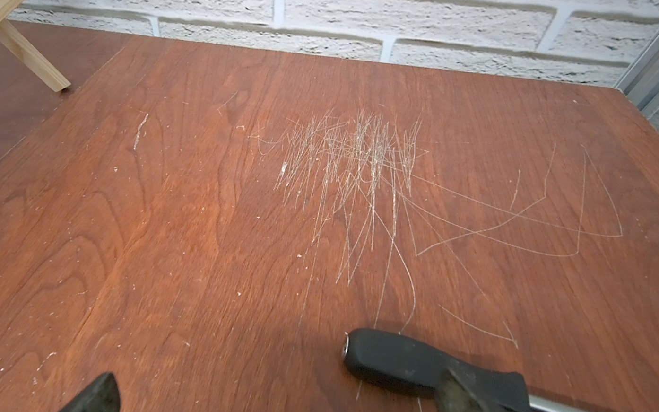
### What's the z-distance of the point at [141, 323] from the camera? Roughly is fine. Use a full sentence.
The depth of the point at [141, 323] is 7 inches.

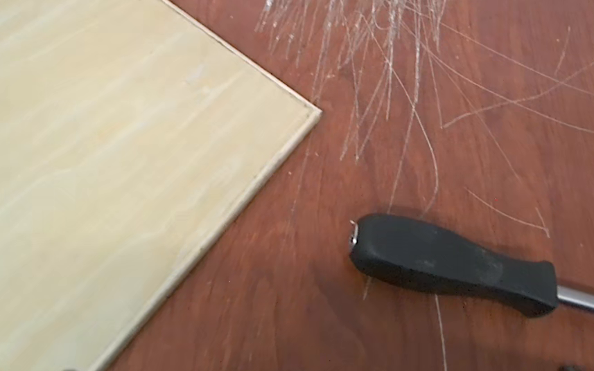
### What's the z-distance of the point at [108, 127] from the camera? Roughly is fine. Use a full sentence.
The depth of the point at [108, 127] is 8 inches.

